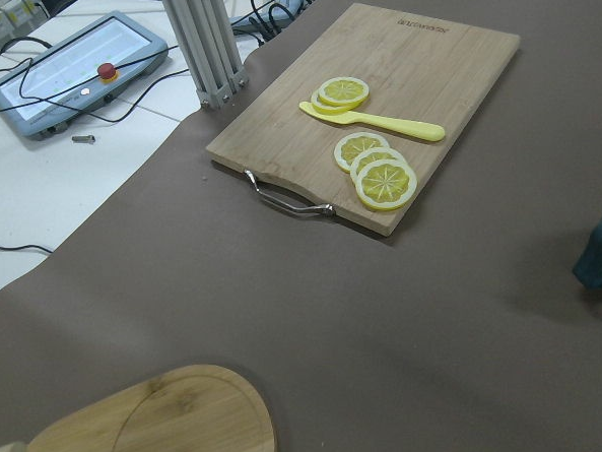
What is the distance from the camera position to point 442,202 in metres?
0.46

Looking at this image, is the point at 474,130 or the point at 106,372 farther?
the point at 474,130

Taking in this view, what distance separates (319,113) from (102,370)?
0.34 metres

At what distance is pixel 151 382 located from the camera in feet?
1.29

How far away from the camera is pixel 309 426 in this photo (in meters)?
0.35

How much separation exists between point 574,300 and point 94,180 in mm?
653

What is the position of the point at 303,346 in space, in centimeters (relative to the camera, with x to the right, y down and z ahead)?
(0.2, 10.1, 39.5)

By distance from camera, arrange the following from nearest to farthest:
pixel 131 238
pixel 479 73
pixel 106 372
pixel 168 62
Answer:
pixel 106 372
pixel 131 238
pixel 479 73
pixel 168 62

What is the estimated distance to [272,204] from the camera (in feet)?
1.63

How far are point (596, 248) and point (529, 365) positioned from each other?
99 millimetres

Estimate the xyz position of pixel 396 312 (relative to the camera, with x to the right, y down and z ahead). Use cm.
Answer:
(8.1, 7.3, 39.9)

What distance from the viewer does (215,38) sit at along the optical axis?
552 millimetres

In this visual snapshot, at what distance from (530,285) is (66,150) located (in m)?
0.72

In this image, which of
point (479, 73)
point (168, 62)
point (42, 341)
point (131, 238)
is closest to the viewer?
point (42, 341)

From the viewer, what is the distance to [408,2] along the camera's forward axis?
2.248 ft

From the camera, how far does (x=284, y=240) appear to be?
0.47 metres

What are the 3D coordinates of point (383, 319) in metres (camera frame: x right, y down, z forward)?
(0.069, 0.079, 0.397)

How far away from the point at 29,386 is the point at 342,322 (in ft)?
0.92

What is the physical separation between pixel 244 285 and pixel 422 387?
181mm

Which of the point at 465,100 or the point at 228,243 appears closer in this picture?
the point at 228,243

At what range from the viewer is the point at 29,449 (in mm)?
374

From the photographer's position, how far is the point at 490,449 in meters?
0.32

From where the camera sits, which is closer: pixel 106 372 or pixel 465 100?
pixel 106 372
